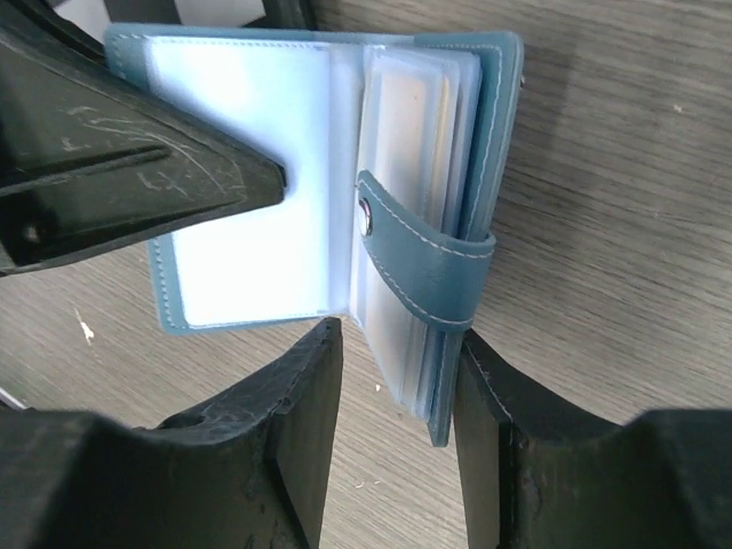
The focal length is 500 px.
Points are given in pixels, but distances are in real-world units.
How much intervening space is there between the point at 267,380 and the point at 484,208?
59mm

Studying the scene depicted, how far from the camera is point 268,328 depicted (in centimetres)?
23.3

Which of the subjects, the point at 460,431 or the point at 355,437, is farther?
the point at 355,437

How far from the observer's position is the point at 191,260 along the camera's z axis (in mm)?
174

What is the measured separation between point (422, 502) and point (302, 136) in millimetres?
162

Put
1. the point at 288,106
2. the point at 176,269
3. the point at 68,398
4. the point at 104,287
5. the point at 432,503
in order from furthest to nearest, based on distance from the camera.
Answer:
the point at 68,398, the point at 104,287, the point at 432,503, the point at 176,269, the point at 288,106

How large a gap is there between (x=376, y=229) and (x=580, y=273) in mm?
73

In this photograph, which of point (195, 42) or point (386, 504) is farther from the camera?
point (386, 504)

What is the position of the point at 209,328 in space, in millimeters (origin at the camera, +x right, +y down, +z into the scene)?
(-58, 20, 189)

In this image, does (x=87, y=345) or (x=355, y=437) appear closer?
(x=355, y=437)

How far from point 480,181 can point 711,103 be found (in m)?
0.07

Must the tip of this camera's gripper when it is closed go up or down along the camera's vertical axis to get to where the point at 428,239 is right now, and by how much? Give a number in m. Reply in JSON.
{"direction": "up", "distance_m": 0.025}

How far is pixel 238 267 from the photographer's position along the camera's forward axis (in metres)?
0.18

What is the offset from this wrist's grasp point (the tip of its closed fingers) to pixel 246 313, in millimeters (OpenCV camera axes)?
(-52, -3, 37)

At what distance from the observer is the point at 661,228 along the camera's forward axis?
140 millimetres

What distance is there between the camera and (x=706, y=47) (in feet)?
0.40

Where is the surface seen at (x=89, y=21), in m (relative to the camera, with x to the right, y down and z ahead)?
(-0.108, -0.099, 0.201)

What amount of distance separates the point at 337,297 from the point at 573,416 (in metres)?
0.12

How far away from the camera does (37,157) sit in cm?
14.3

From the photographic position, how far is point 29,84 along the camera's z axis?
5.27 inches

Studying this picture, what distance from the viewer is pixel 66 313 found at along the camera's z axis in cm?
31.3

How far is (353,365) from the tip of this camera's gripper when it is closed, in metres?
0.07

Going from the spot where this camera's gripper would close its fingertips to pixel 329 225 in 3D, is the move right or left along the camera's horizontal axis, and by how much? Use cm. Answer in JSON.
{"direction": "left", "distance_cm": 2.1}

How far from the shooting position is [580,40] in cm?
13.7

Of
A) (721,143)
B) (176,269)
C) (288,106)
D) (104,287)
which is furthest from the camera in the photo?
(104,287)

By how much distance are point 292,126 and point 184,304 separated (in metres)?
0.07

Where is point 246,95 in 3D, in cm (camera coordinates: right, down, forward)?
(-3.6, -5.4, 15.2)
